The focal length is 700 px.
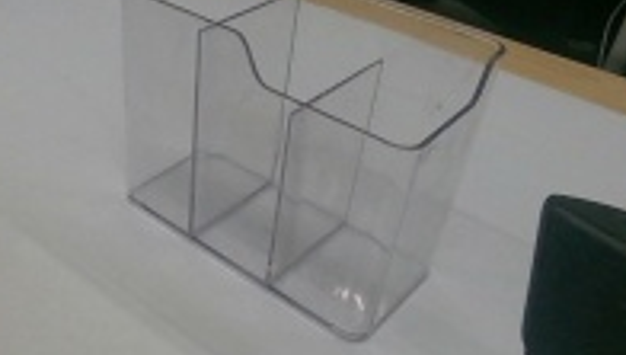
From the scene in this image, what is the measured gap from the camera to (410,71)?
0.27m

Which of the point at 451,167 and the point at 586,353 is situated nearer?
the point at 586,353

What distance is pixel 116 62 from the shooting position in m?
0.42

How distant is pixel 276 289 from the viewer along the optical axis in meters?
0.27

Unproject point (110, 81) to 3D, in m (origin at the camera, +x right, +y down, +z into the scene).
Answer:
(-0.119, -0.057, 0.395)

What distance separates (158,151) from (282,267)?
6.9cm

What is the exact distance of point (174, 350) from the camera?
242 mm

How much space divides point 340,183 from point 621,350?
0.14 metres

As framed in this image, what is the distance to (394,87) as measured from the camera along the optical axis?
27.2 cm

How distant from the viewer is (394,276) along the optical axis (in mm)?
251

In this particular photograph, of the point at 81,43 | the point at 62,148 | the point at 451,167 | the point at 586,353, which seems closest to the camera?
the point at 586,353

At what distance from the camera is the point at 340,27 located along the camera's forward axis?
276 millimetres

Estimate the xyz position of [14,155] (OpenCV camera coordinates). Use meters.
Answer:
(-0.146, -0.011, 0.321)

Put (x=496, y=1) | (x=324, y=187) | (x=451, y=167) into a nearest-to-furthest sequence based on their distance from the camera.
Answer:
(x=324, y=187) < (x=451, y=167) < (x=496, y=1)

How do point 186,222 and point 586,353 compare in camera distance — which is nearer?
point 586,353

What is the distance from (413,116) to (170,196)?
10.1 cm

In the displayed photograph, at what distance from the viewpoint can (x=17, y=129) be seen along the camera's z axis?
33.9 cm

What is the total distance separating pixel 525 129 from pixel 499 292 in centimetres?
14.2

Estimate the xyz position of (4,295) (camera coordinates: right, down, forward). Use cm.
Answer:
(-11.6, 4.5, 24.7)

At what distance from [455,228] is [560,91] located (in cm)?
17.2

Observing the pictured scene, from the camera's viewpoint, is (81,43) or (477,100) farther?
(81,43)

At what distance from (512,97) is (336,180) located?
0.25m

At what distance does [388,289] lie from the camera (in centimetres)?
25.2
